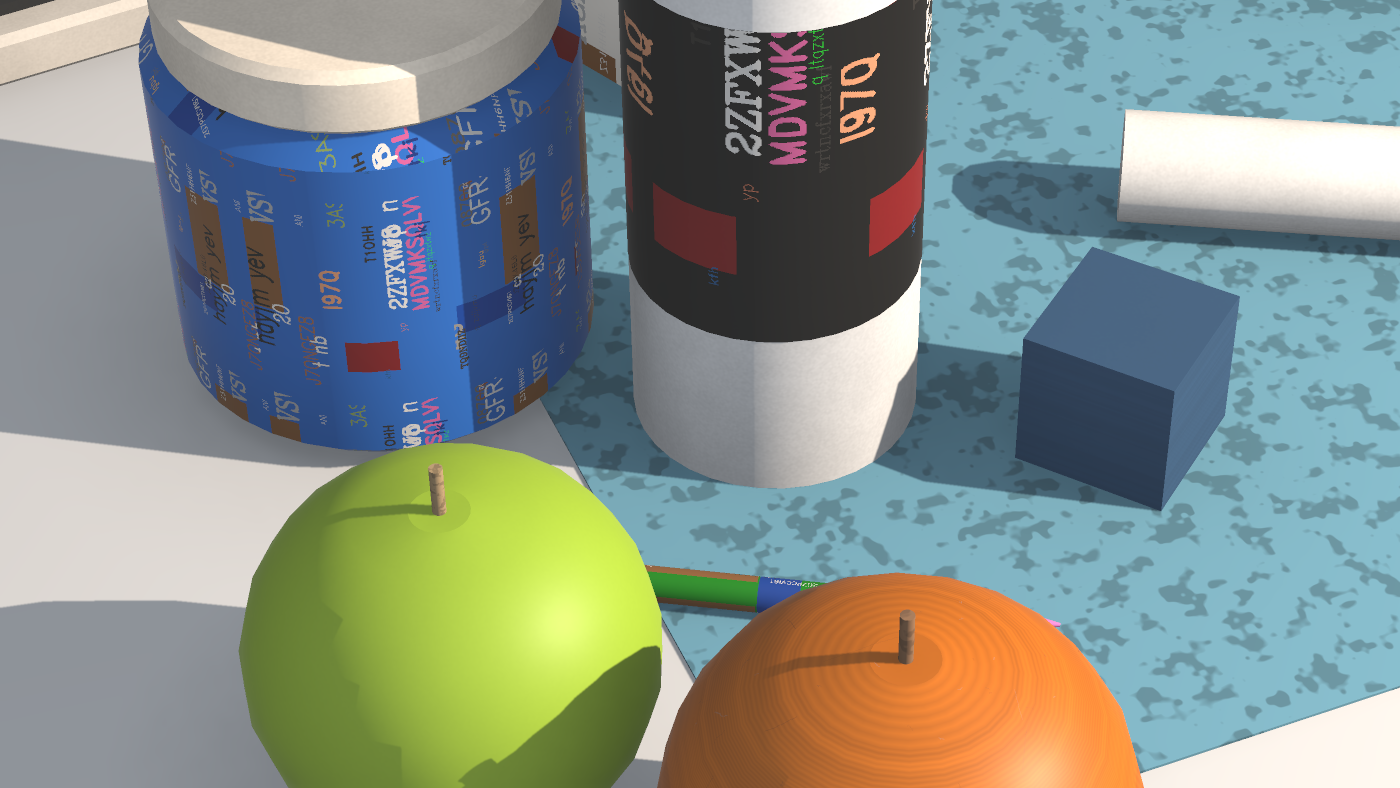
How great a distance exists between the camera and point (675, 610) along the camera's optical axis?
25.48 inches

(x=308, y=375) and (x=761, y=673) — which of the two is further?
(x=308, y=375)

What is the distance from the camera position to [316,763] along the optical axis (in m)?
0.566

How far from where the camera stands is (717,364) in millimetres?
653

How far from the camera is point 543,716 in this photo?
0.560 m

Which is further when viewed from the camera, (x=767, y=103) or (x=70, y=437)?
(x=70, y=437)

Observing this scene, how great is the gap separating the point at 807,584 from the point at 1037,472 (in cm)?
6.3

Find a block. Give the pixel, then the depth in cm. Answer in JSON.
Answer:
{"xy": [1125, 377], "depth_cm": 64.8}

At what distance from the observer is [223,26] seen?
62.7cm

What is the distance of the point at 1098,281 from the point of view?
26.34 inches

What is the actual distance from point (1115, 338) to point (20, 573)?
0.225 meters

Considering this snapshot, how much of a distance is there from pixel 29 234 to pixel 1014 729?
0.307 m

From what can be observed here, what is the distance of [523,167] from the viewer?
64.4 cm

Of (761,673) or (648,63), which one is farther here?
(648,63)

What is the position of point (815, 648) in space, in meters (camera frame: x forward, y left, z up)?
(0.537, -0.019, -0.042)

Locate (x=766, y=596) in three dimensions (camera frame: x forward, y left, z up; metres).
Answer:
(0.641, -0.013, -0.040)

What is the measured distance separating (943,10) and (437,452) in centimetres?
25.8

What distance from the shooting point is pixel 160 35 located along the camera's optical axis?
25.00 inches
